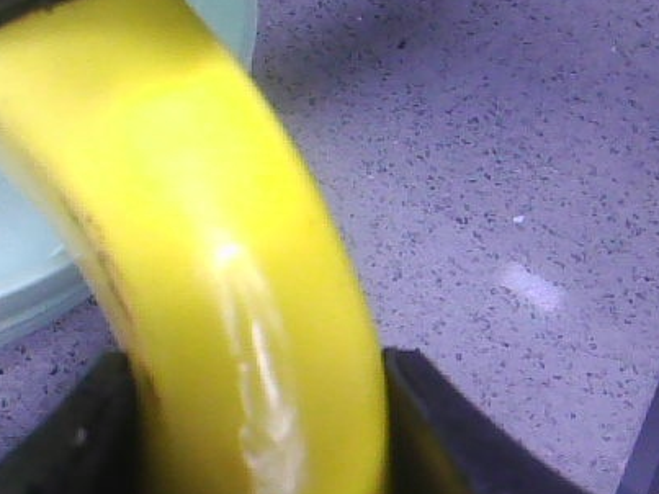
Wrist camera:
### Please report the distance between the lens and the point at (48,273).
0.155 metres.

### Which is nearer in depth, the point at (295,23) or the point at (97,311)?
The point at (97,311).

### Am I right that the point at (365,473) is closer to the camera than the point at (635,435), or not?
Yes.

